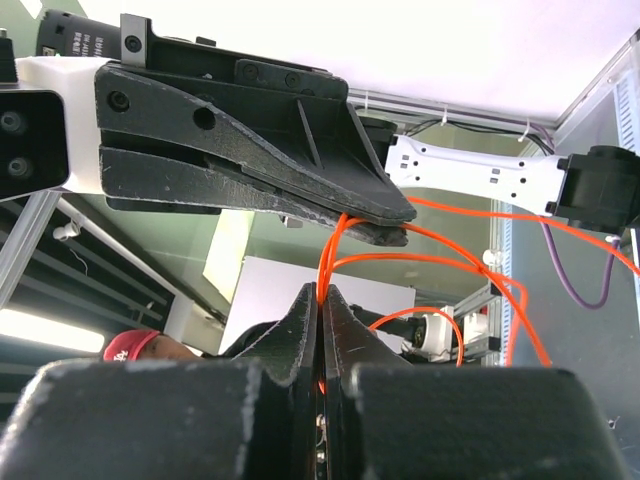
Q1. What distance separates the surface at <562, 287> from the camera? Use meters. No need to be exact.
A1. Maybe 0.64 meters.

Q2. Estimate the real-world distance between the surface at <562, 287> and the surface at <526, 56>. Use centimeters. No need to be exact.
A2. That's roughly 39 centimeters.

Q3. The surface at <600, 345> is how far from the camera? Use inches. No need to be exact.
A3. Approximately 21 inches.

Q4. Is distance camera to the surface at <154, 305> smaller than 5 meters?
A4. yes

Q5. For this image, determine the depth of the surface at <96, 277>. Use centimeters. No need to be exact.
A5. The depth is 274 centimeters.

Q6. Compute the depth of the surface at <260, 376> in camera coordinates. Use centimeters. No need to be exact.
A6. Maybe 4 centimeters.

